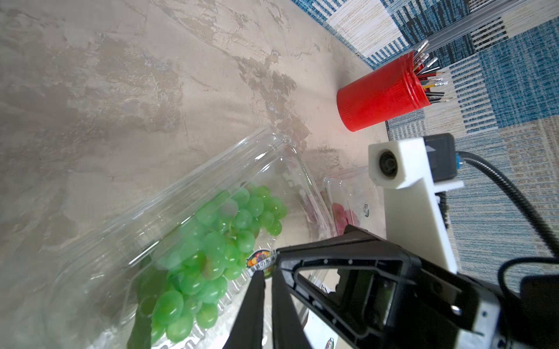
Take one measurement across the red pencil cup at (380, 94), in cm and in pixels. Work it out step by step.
Real size ~ 9.9 cm
Opposite edges: (372, 72), (389, 119)
Size in the image = sqrt((389 - 372)**2 + (119 - 72)**2) = 50 px
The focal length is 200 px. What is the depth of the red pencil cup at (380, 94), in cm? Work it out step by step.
Depth = focal length * real size / size in the image = 200 * 9.9 / 50 = 39.6 cm
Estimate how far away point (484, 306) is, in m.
0.097
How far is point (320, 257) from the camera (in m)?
0.127
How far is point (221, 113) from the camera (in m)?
0.245
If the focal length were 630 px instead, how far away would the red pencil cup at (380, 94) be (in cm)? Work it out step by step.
Depth = focal length * real size / size in the image = 630 * 9.9 / 50 = 124.7 cm
